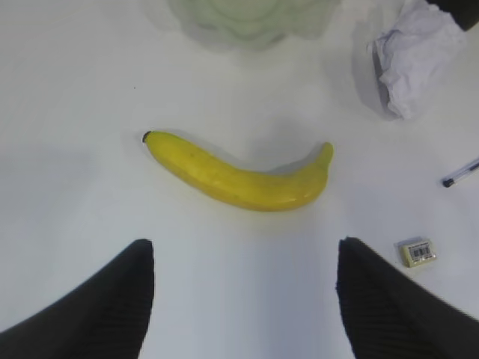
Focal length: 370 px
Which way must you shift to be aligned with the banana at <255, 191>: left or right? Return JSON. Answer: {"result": "right"}
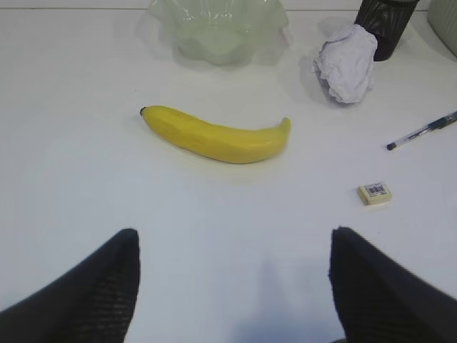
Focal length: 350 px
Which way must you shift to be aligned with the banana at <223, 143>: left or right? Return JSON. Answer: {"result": "left"}
